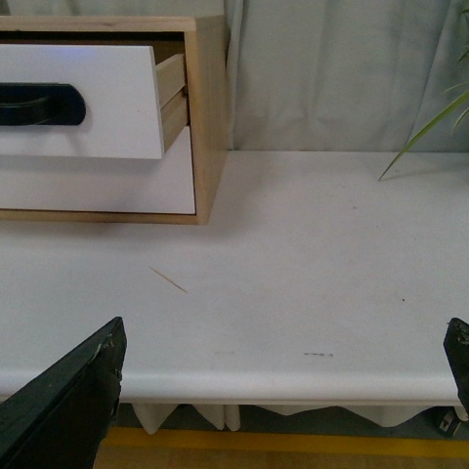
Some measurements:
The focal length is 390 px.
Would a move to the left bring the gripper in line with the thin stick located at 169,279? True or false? True
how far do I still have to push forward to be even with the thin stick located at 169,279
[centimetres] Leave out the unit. 21.3
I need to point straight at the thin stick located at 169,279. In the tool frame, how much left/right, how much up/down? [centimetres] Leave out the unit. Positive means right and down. [-7.8, 14.0]
